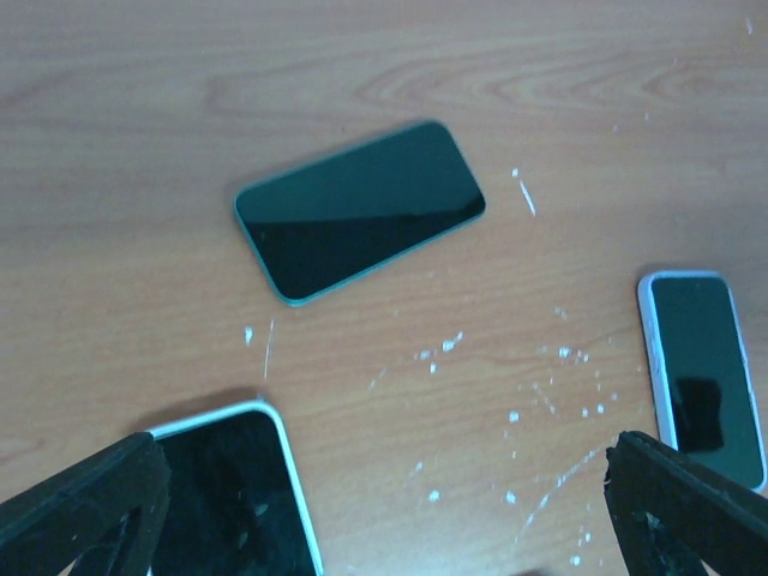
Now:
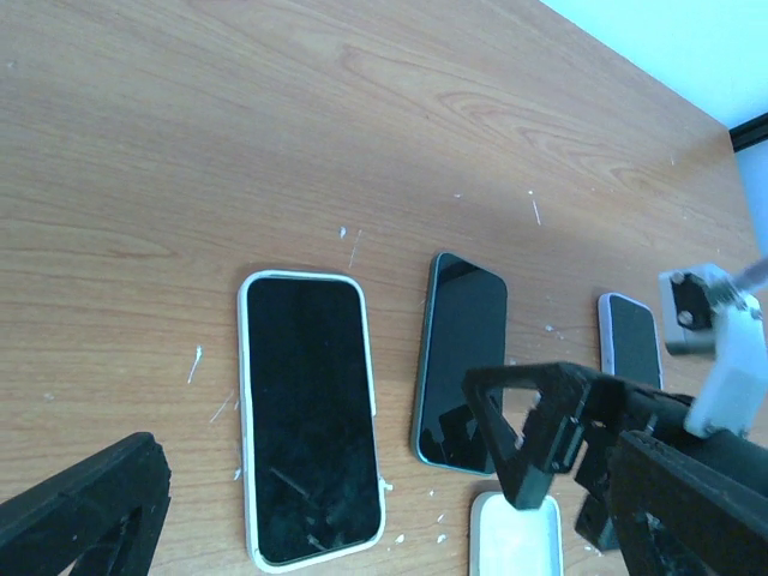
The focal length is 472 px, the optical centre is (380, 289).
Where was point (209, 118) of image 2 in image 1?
[49, 258]
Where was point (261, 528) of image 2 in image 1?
out of view
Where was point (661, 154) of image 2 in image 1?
[730, 23]
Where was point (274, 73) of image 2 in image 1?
[120, 163]
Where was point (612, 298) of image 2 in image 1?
[656, 282]
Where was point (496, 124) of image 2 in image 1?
[449, 94]
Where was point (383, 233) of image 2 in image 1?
[304, 315]
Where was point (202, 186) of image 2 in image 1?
[58, 348]
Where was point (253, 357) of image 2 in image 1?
hidden
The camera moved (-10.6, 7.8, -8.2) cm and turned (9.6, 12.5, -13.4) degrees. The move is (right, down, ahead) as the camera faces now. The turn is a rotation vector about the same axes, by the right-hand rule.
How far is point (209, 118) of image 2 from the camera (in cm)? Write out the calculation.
Same point in image 1: (49, 258)
Lens distortion: small
With the camera's turn undone = (49, 258) rotated by (-9.6, -12.5, 13.4) degrees = (-118, 234)
Shift in x = -118 − 209 = -327 px
Pixels from centre = -118 − 380 = -498 px
Depth = (focal length × move right − pixels from centre × move ahead) ÷ shift = (472 × (-10.6) − (-498) × (-8.2)) ÷ (-327) = (-5003.2 − 4083.6) ÷ (-327) = -9086.8 ÷ (-327) = 27.8 cm
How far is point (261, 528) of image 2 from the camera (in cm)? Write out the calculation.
Same point in image 1: out of view, so can't triangulate
Depth ≈ 22.3 cm
